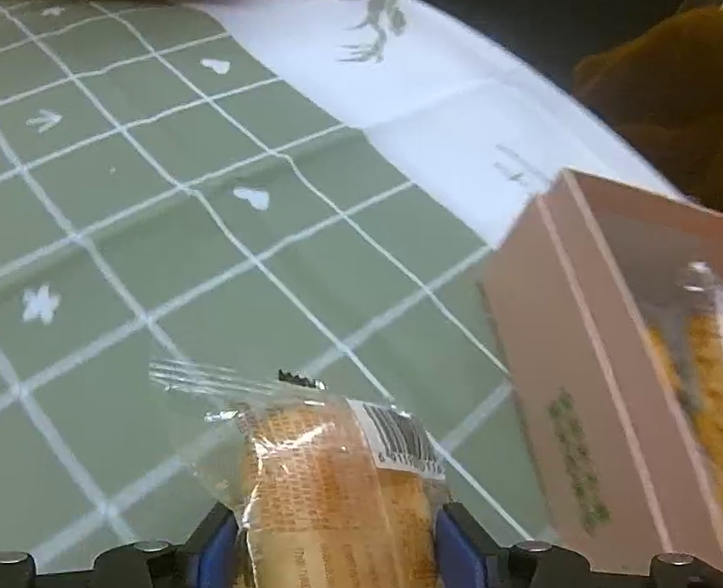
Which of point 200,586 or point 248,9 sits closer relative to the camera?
point 200,586

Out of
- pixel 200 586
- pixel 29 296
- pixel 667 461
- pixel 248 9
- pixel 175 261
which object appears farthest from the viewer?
pixel 248 9

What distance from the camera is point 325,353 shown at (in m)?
0.23

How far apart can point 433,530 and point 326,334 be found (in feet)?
0.36

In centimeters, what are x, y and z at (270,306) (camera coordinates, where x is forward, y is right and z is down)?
(23.3, -3.3, 0.4)

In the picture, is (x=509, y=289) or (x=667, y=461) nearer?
(x=667, y=461)

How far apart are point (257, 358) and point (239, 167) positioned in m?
0.10

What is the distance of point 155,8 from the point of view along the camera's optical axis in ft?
1.14

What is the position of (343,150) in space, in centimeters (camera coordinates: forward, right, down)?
(30.5, -0.8, -6.9)

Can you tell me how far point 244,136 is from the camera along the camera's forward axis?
0.29 meters

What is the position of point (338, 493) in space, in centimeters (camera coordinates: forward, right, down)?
(12.9, -0.5, 4.1)

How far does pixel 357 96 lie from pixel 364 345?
0.539ft

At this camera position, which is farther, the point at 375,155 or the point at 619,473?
the point at 375,155

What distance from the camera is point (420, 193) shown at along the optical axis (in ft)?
0.99

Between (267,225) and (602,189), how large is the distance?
133mm

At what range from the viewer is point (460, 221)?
29.8cm

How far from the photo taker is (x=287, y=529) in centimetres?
12.3

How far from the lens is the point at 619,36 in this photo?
5.701 feet

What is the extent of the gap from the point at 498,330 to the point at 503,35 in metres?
2.01

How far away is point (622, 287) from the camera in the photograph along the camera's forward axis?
195 millimetres

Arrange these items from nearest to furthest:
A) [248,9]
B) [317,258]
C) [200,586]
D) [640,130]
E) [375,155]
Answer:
1. [200,586]
2. [317,258]
3. [375,155]
4. [248,9]
5. [640,130]

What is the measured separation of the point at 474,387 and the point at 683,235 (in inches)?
4.78

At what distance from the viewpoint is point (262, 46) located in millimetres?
349
